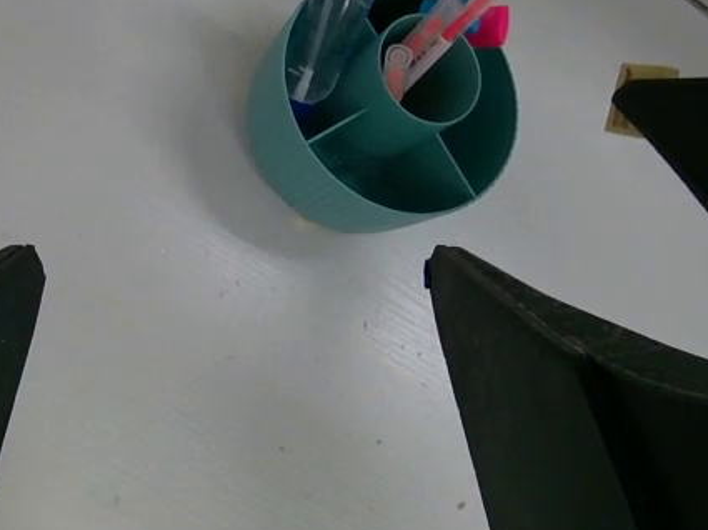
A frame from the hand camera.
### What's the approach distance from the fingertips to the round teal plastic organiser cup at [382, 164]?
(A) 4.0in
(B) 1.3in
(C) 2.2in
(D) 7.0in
D

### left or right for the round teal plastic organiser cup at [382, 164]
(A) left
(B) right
B

